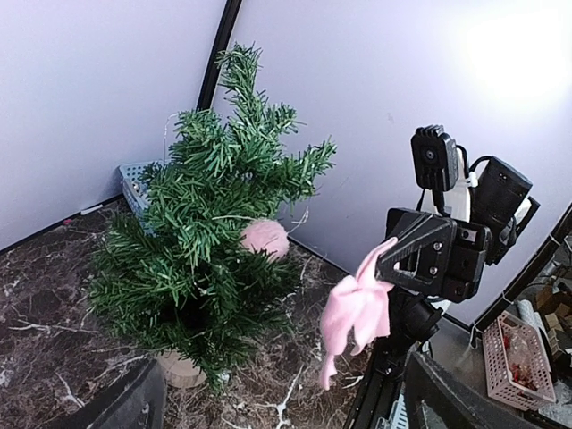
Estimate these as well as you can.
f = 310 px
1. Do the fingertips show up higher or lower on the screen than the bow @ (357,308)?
In the photo, the fingertips appear lower than the bow @ (357,308).
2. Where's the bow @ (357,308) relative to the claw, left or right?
Aligning the TCP with the bow @ (357,308) requires a shift to the right.
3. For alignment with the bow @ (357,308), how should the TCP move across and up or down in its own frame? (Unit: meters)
The alignment correction needed for the bow @ (357,308) in the gripper's own frame is 0.048 m to the right and 0.043 m down.
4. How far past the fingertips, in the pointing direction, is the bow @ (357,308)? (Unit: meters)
Projected onto the approach axis, the distance from the fingertips to the bow @ (357,308) comes to 0.084 m.
